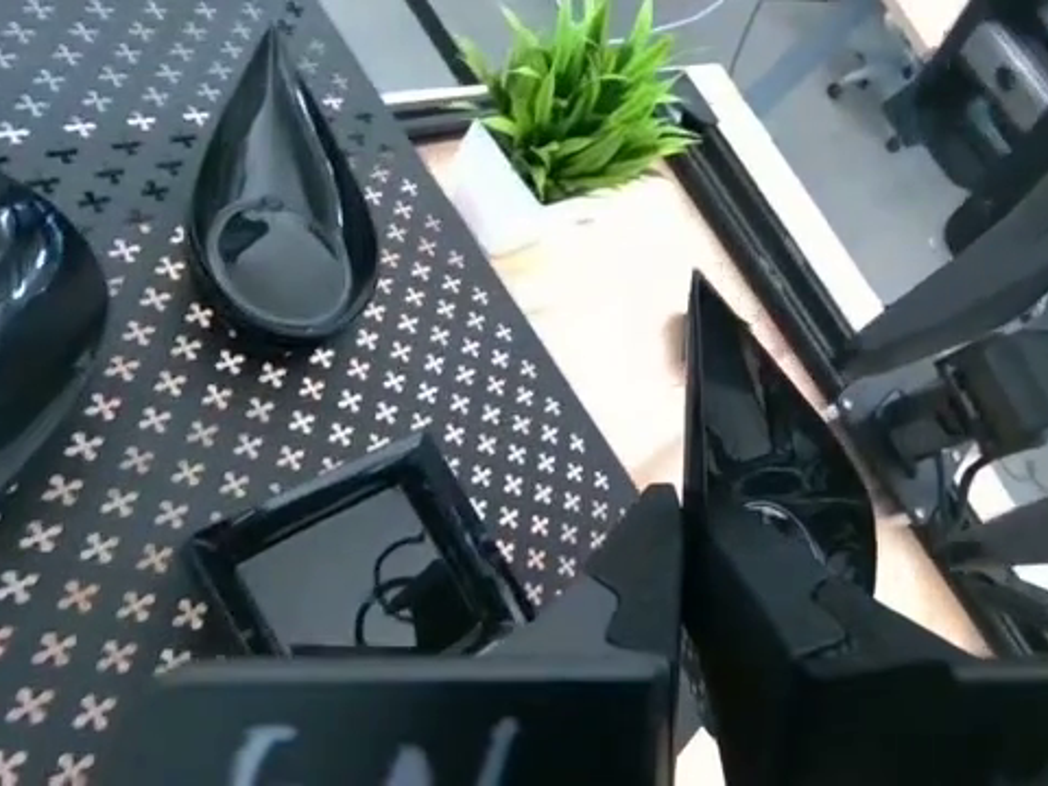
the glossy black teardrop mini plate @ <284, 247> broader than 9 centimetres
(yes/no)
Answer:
no
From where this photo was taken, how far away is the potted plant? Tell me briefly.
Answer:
37.4 centimetres, roughly.
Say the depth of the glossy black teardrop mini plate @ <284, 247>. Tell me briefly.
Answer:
19.9 centimetres, roughly.
